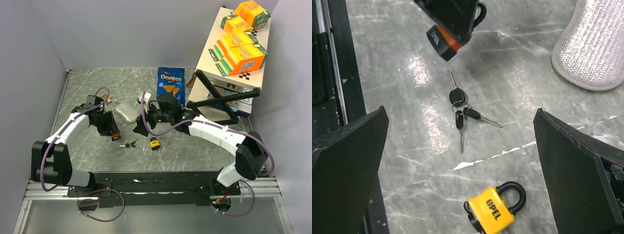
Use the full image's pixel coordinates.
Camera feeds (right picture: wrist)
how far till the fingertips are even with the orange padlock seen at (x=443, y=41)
0.135m
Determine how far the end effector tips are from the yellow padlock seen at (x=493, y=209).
0.187m
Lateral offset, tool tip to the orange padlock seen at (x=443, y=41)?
0.024m left
